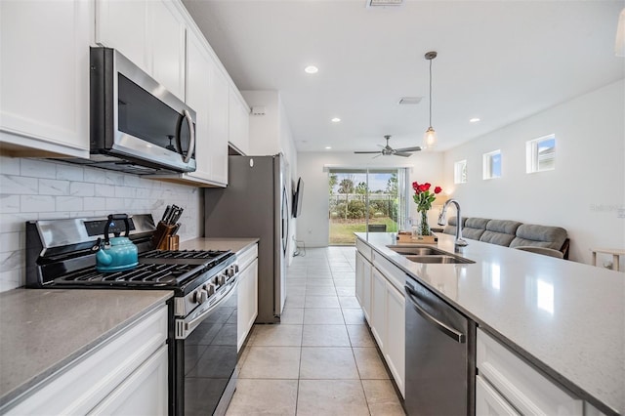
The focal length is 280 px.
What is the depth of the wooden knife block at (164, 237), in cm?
199.8
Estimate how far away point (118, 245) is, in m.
1.377
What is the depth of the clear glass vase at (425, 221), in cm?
264.3
